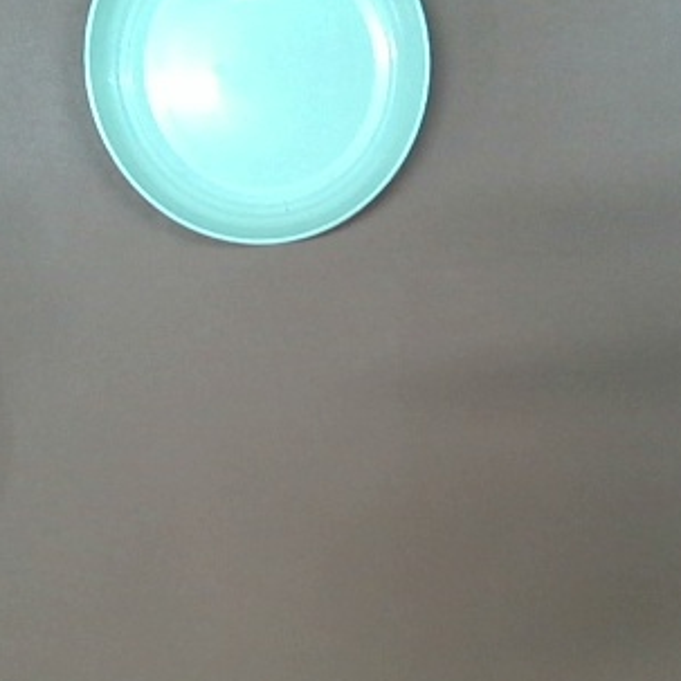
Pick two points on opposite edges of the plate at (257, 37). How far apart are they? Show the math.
True span ~ 19.8 cm
Edge pixels: (86, 60), (428, 60)
Span in the image = 428 - 86 = 342 px
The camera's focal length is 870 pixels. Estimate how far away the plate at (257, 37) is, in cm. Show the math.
Depth = focal length * true span / span in the image = 870 * 19.8 / 342 = 50.4 cm
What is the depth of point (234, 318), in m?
0.566
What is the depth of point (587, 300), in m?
0.566
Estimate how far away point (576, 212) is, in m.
0.550
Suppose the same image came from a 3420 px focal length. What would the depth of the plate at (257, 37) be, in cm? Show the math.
Depth = focal length * true span / span in the image = 3420 * 19.8 / 342 = 198.0 cm
